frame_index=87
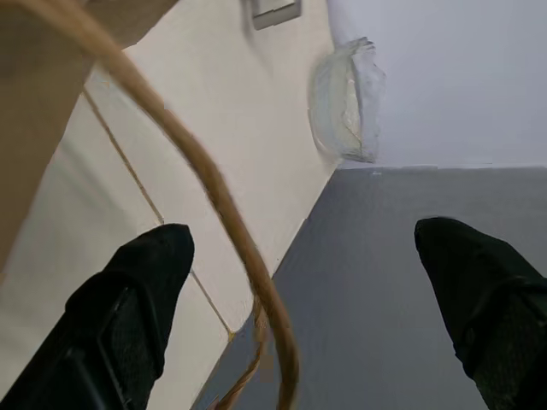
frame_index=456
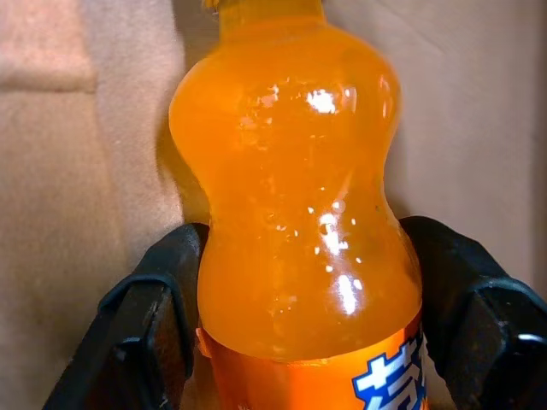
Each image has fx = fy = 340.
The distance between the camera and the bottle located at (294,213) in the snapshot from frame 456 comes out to 73 mm.
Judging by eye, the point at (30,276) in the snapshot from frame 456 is 70 mm from the camera.
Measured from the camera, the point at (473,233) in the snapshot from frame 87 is 81 mm away.
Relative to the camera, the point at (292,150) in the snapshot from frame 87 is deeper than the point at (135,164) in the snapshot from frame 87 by 209 mm.
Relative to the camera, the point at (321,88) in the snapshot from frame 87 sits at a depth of 434 mm.
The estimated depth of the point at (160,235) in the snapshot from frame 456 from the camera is 96 mm.
